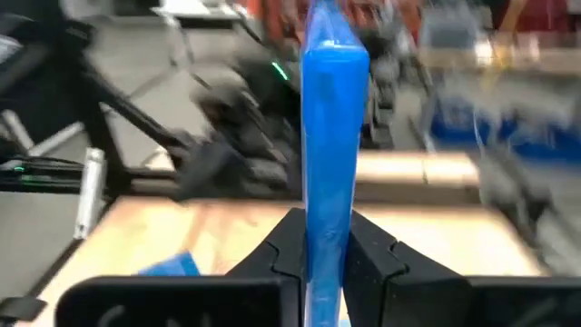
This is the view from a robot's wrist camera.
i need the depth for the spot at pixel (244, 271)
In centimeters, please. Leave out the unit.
6.1

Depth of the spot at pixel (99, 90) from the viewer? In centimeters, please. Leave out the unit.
45.6

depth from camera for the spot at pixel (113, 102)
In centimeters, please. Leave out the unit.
46.6

